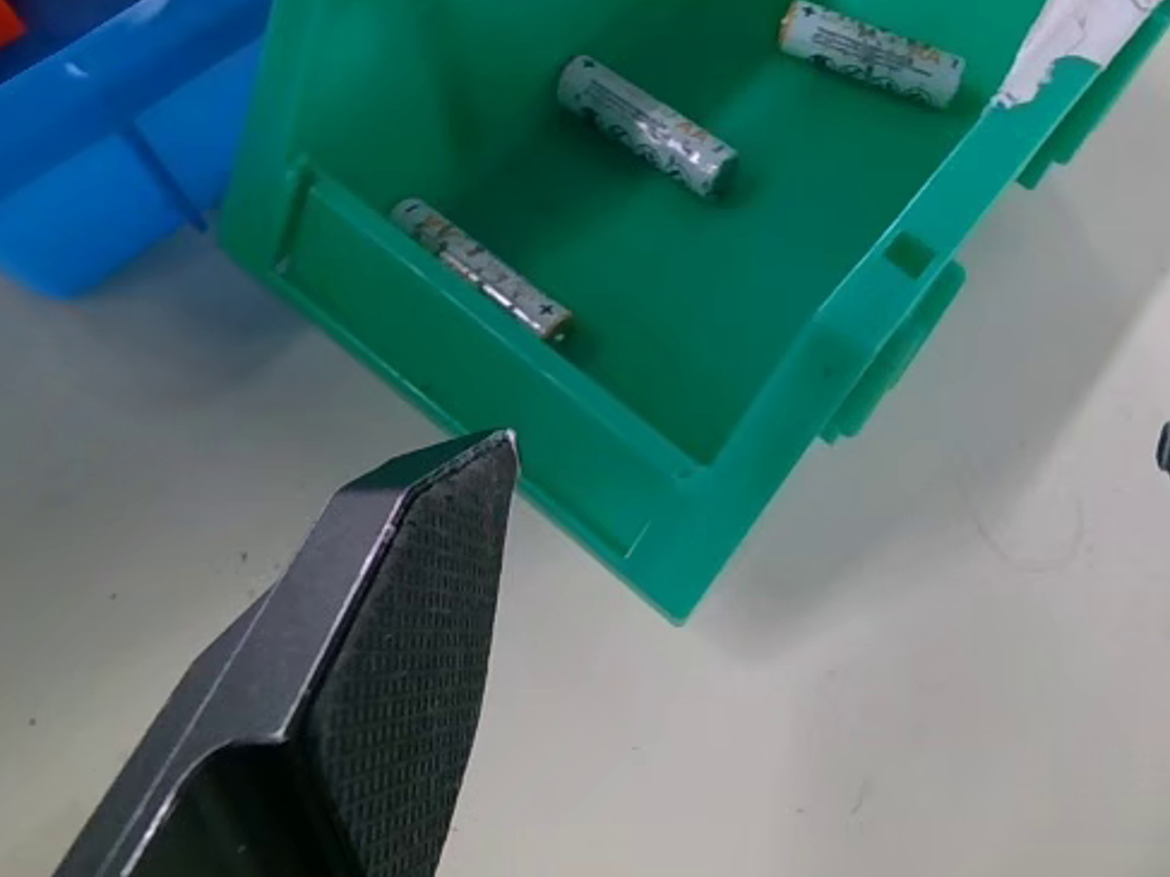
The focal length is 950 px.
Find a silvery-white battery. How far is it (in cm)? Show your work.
Position in the image: (678, 147)
Endpoints: (565, 73), (726, 178)
Span in pixels = √((726 - 565)² + (178 - 73)²) = 192 px
True span ≈ 5.1 cm
Depth = focal length · true span / span in pixels = 950 · 5.1 / 192 = 25.2 cm
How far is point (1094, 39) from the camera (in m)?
0.182
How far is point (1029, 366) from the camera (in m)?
0.242
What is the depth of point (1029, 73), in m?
0.178
